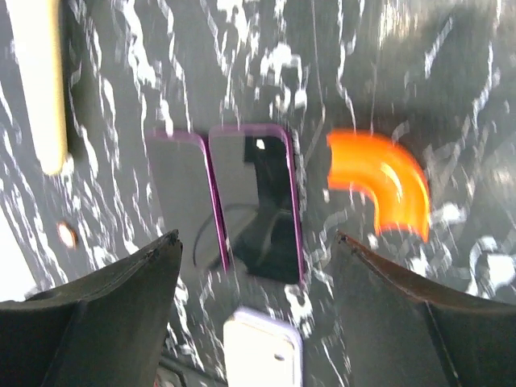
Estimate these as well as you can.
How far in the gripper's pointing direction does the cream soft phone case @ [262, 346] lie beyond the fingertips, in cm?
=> about 1.2 centimetres
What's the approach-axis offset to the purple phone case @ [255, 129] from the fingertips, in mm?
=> about 115 millimetres
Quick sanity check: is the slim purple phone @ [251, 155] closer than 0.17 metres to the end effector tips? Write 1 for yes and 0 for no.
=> 1
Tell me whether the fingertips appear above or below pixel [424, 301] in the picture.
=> above
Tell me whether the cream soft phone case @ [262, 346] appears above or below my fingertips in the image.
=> below
